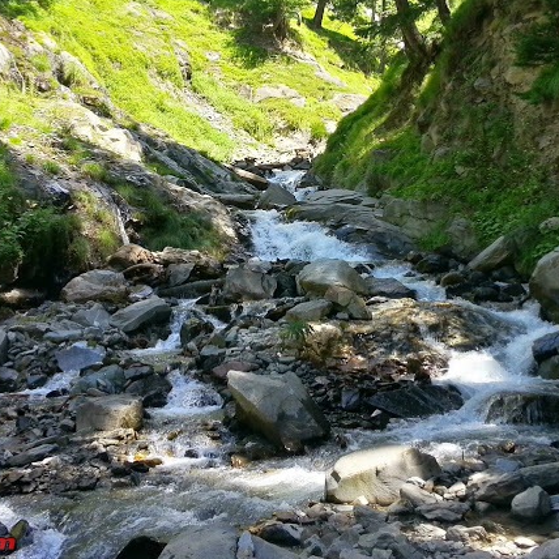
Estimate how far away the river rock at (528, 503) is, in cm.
605.5
